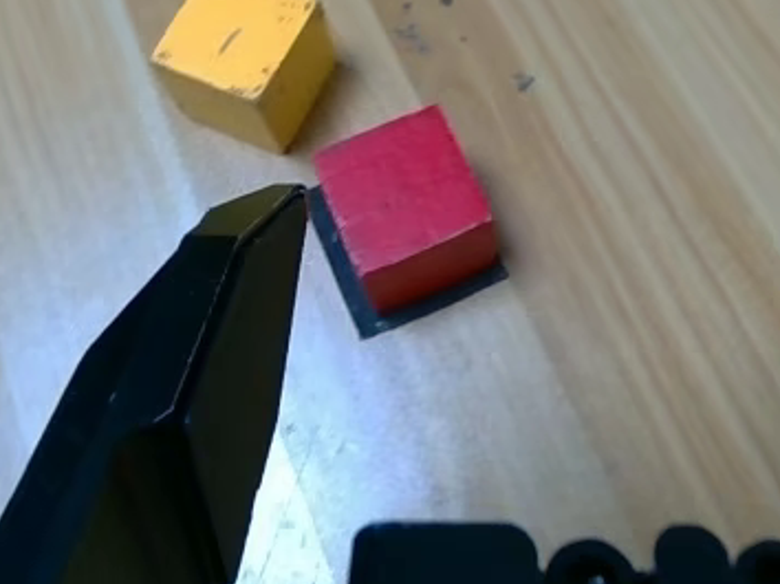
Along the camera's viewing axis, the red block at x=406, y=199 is 24.1cm out.
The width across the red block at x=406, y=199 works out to 3.9cm.
